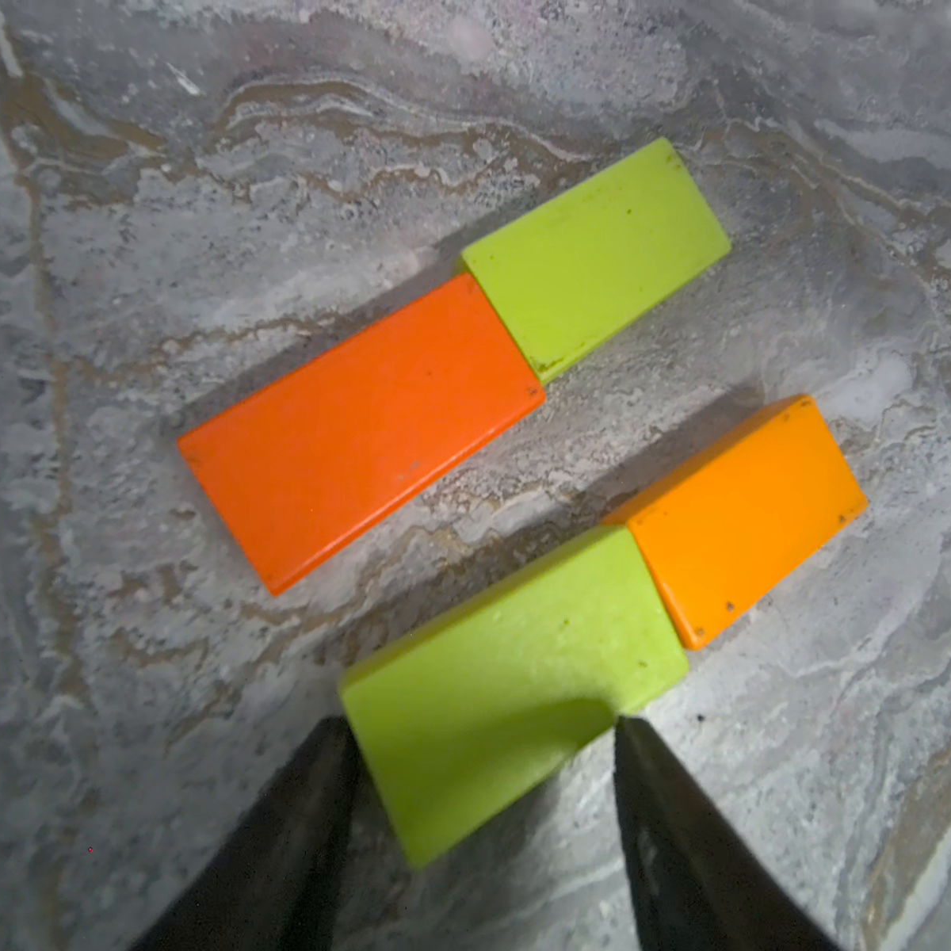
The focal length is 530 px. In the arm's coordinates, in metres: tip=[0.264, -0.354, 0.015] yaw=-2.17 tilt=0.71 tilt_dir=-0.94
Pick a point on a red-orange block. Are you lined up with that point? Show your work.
Red-orange block: pixel (364, 429)
Spot straight below the gripper: (488, 749)
Gap right in the picture ≈ -0.025 m
Gap up in the picture ≈ 0.052 m
Picture right, in the arm's axes = (cos(yaw), sin(yaw)) = (cos(-2.17), sin(-2.17)) = (-0.564, -0.826)
Picture up, in the arm's axes = (-sin(yaw), cos(yaw)) = (0.826, -0.564)
Move = gap right × picture right + gap up × picture up = -0.025 × (-0.564, -0.826) + 0.052 × (0.826, -0.564) = (0.057, -0.009) m
New position = tip + move = (0.264, -0.354) + (0.057, -0.009) = (0.321, -0.363) m
Distance to move = √(0.057² + (-0.009)²) = 0.058 m
Lined up (within 0.02 m)? 0.058 ≥ 0.02, so no
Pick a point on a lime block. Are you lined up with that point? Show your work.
Lime block: pixel (510, 658)
Spot straight below the gripper: (488, 749)
Gap right in the picture ≈ 0.001 m
Gap up in the picture ≈ 0.016 m
Picture right, in the arm's axes = (cos(yaw), sin(yaw)) = (cos(-2.17), sin(-2.17)) = (-0.564, -0.826)
Picture up, in the arm's axes = (-sin(yaw), cos(yaw)) = (0.826, -0.564)
Move = gap right × picture right + gap up × picture up = 0.001 × (-0.564, -0.826) + 0.016 × (0.826, -0.564) = (0.013, -0.010) m
New position = tip + move = (0.264, -0.354) + (0.013, -0.010) = (0.277, -0.364) m
Distance to move = √(0.013² + (-0.010)²) = 0.016 m
Lined up (within 0.02 m)? 0.016 < 0.02, so yes
